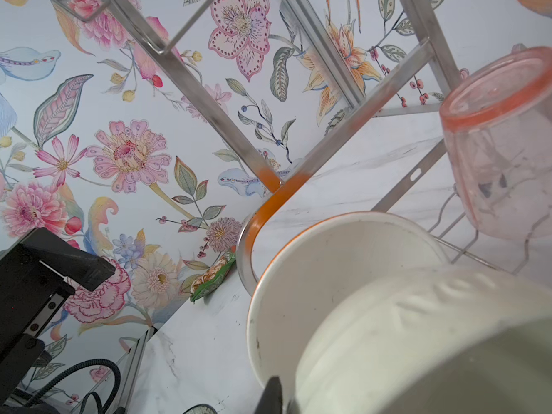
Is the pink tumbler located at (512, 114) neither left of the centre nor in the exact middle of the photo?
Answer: yes
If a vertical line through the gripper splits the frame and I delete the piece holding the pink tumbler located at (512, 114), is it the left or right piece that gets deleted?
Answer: right
